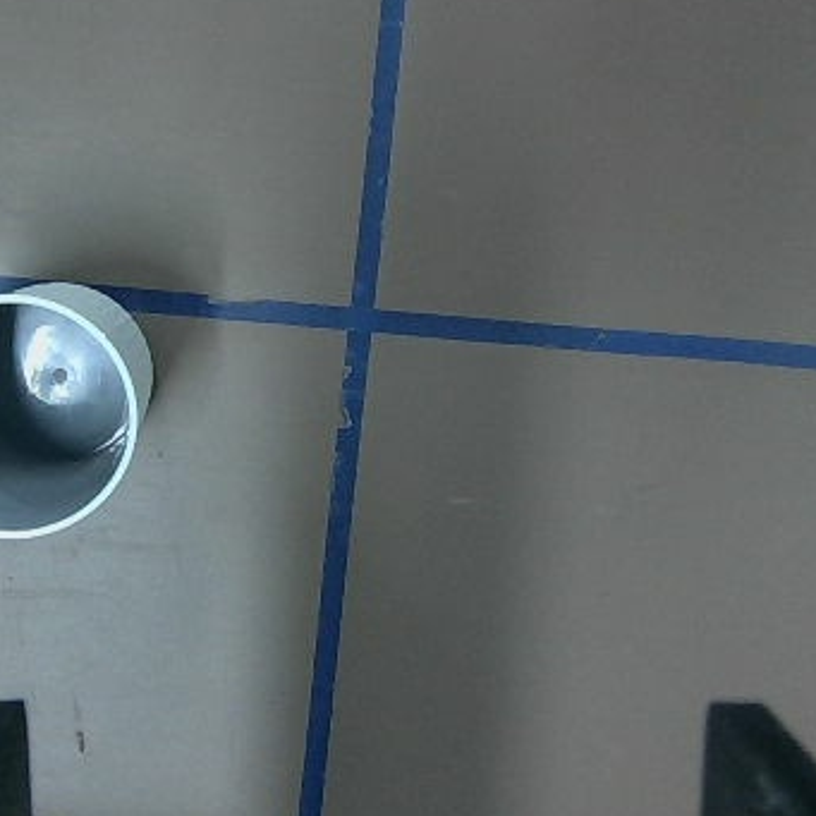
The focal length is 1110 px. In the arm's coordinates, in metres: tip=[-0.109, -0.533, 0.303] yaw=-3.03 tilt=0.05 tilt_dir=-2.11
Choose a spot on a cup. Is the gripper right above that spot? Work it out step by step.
Cup: at (17, 393)
Where the gripper would land: (283, 417)
Gap right in the picture ≈ -0.111 m
Gap up in the picture ≈ 0.012 m
Picture right, in the arm's axes = (cos(yaw), sin(yaw)) = (cos(-3.03), sin(-3.03)) = (-0.994, -0.111)
Picture up, in the arm's axes = (-sin(yaw), cos(yaw)) = (0.111, -0.994)
Move = gap right × picture right + gap up × picture up = -0.111 × (-0.994, -0.111) + 0.012 × (0.111, -0.994) = (0.112, 0.000) m
New position = tip + move = (-0.109, -0.533) + (0.112, 0.000) = (0.003, -0.533) m
Distance to move = √(0.112² + 0.000²) = 0.112 m
Lined up (within 0.02 m)? 0.112 ≥ 0.02, so no
